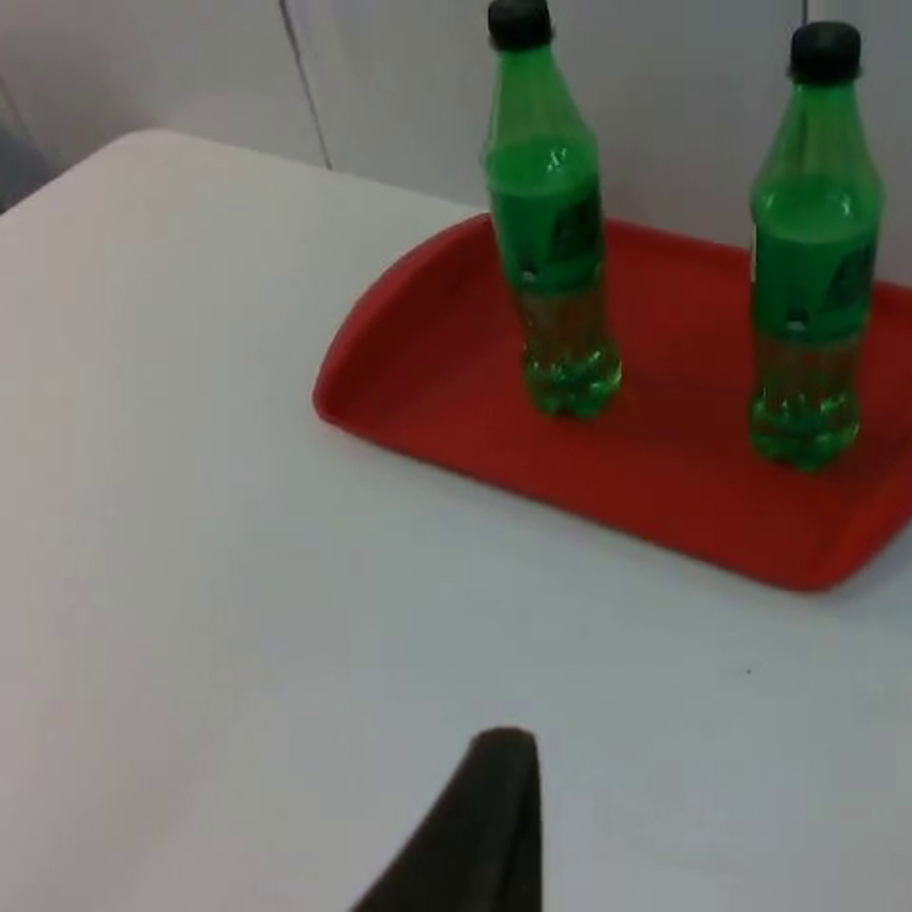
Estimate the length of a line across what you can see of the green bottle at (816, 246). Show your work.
Physical span ≈ 5.7 cm
Endpoints: (754, 246), (876, 247)
Span in the image = √((876 − 754)² + (247 − 246)²) = 122 px
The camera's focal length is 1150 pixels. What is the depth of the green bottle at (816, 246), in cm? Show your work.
Distance from the camera = focal length × physical span ÷ span in the image = 1150 × 5.7 ÷ 122 = 53.7 cm
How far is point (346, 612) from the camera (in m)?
0.612
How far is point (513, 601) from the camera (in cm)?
60.5
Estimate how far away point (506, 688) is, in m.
0.567
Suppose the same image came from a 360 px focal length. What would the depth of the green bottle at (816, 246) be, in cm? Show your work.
Distance from the camera = focal length × physical span ÷ span in the image = 360 × 5.7 ÷ 122 = 16.8 cm
